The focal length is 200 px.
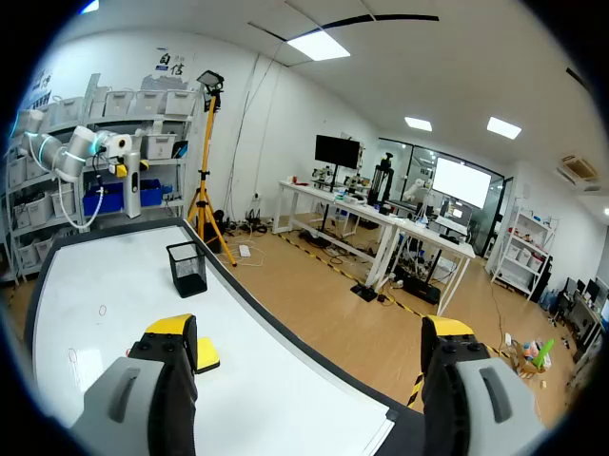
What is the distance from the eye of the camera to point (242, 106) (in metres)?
2.237

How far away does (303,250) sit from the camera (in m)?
2.521

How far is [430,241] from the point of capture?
1443 mm

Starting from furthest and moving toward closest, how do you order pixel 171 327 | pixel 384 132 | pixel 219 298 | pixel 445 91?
pixel 384 132, pixel 445 91, pixel 219 298, pixel 171 327

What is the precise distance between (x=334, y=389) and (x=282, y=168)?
3.270 m

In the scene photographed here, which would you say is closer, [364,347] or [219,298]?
[219,298]

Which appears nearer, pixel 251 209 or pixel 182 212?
pixel 182 212

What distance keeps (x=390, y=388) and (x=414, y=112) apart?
4.445 metres

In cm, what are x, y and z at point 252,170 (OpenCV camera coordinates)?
(-84.0, -92.0, 278.8)

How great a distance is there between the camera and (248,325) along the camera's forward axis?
1.143ft

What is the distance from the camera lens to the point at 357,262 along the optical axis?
246.8 centimetres

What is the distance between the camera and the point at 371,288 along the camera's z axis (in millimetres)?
1945

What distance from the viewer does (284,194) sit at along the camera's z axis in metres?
3.418

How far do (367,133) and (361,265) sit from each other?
4.028 metres

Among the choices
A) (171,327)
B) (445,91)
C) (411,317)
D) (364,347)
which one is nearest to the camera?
(171,327)

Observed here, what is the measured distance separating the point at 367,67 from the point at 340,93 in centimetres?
139.7

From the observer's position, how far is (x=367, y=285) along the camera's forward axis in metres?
1.939

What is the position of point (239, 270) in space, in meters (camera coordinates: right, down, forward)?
(-0.672, 0.361, 1.819)

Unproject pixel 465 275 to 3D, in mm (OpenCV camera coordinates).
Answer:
(2651, 736, 2583)

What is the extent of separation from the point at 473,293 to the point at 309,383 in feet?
10.027

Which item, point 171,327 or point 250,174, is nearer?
point 171,327

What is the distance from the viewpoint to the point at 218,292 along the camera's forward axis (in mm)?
415

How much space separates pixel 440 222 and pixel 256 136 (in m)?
2.586
